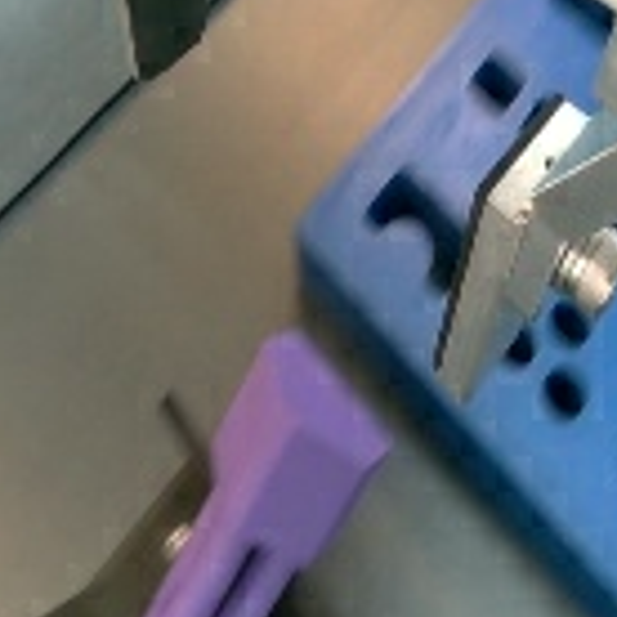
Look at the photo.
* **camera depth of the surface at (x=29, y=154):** 41 cm.
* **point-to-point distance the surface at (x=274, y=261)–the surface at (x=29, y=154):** 16 cm.
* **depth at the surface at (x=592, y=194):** 10 cm.
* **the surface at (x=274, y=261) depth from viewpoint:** 40 cm.
